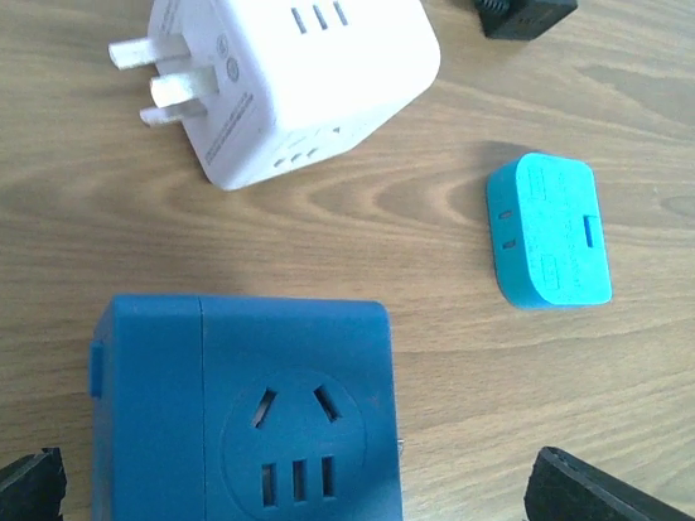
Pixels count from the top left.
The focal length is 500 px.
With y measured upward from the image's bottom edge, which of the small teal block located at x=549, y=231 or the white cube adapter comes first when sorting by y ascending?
The small teal block.
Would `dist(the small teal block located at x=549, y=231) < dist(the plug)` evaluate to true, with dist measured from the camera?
No.
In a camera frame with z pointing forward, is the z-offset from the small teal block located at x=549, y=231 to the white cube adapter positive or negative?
Negative.
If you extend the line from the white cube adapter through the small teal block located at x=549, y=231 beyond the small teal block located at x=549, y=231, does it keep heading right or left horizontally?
Right.
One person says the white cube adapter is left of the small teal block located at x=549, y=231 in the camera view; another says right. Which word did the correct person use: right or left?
Left.
